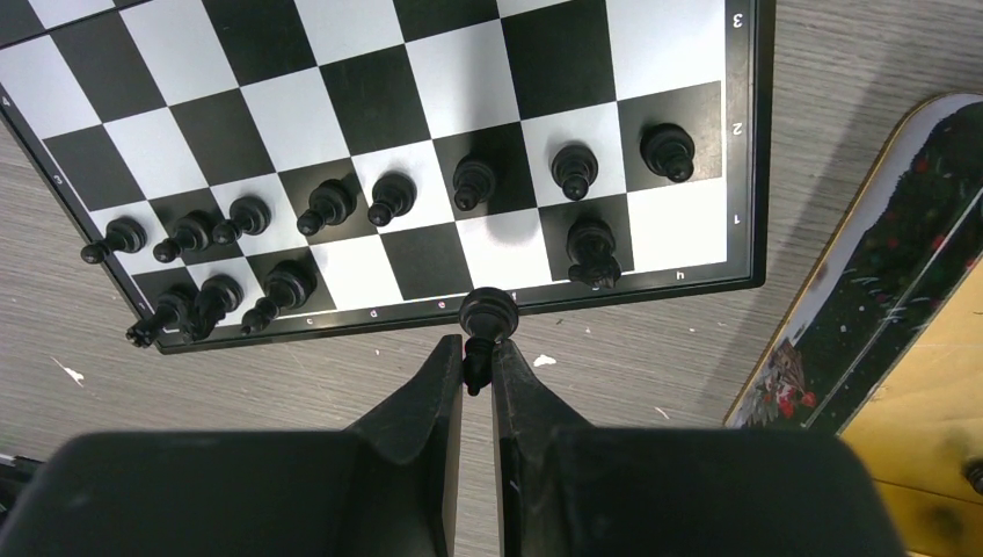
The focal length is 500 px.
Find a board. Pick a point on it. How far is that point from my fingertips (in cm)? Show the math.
Where the fingertips would meet: pixel (475, 345), depth ≈ 14.9 cm
Board: pixel (186, 105), depth ≈ 18.1 cm
Forward = object depth − fingertip depth = 18.1 − 14.9 = 3.2 cm
Right of the fingertips ≈ -10.6 cm
Down from the fingertips ≈ -8.4 cm
Distance = √(forward² + right² + down²) = √(3.2² + (-10.6)² + (-8.4)²) = 13.9 cm
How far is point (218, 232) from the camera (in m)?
0.181
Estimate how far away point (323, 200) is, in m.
0.184
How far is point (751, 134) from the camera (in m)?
0.160
